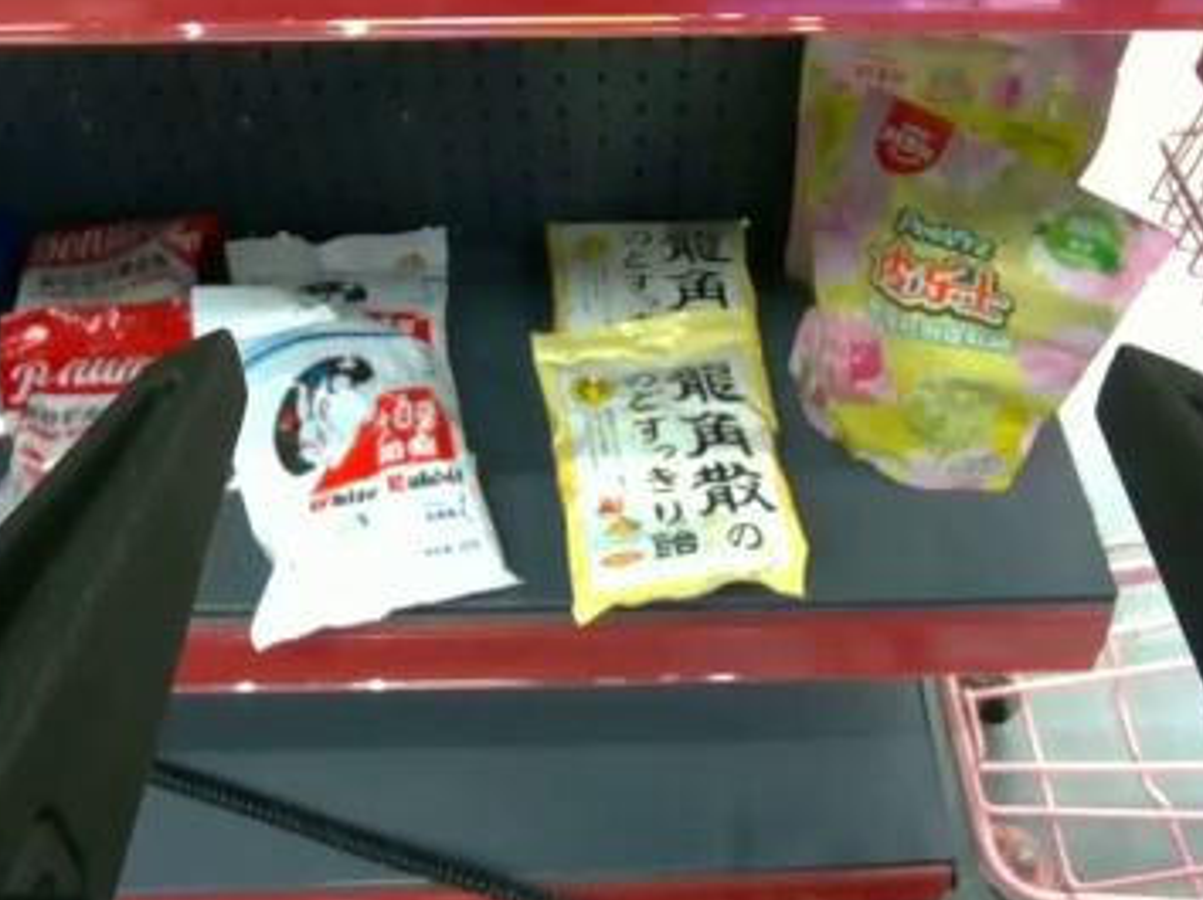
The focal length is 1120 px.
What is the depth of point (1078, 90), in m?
0.606
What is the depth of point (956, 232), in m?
0.547
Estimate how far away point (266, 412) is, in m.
0.592
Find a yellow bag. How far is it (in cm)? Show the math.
Position in the image: (671, 456)
Edges: (559, 481), (774, 448)
Apparent size = √((774 − 559)² + (481 − 448)²) = 218 px
Actual size ≈ 12.1 cm
Depth = focal length × actual size / apparent size = 1120 × 12.1 / 218 = 62.2 cm
